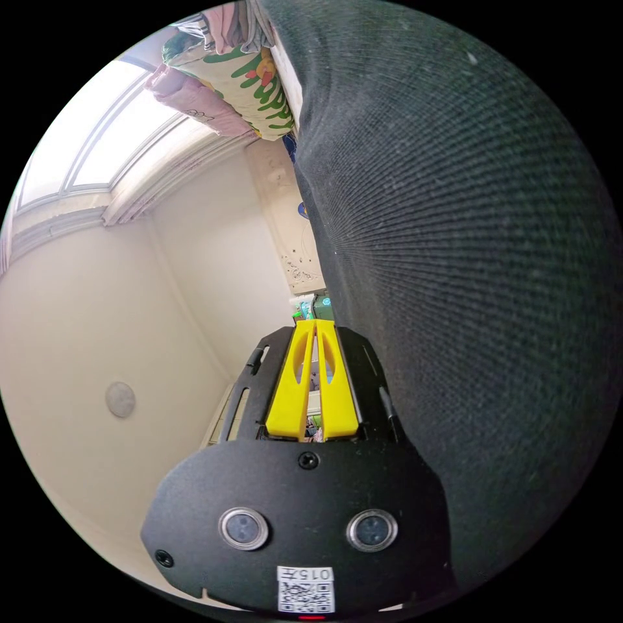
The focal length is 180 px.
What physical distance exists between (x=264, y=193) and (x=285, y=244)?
77.0 cm

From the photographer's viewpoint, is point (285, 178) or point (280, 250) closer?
point (285, 178)

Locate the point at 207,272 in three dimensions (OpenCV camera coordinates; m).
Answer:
(-1.722, -0.731, 2.584)

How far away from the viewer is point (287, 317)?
284.3cm

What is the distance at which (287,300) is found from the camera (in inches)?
107.80

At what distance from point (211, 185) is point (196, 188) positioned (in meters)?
0.28

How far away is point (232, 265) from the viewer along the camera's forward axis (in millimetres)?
2528

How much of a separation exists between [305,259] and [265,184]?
3.880 ft

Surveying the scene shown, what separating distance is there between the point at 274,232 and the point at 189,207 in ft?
4.92

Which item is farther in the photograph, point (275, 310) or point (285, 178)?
point (275, 310)

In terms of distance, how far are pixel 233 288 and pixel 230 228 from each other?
92.4 cm

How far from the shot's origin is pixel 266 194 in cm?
205.5

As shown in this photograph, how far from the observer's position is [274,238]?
234.6 cm

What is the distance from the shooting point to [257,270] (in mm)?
2551

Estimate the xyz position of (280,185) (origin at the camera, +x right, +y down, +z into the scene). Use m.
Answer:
(-0.434, -1.694, 1.953)

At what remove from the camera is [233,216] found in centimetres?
220.5

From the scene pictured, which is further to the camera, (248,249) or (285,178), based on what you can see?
(248,249)

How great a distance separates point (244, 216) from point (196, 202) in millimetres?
879

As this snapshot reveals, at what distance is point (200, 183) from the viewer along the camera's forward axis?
194.1 cm

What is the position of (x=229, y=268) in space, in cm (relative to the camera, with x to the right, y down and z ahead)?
(-129.9, -74.3, 255.0)

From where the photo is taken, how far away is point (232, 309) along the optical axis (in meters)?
2.85
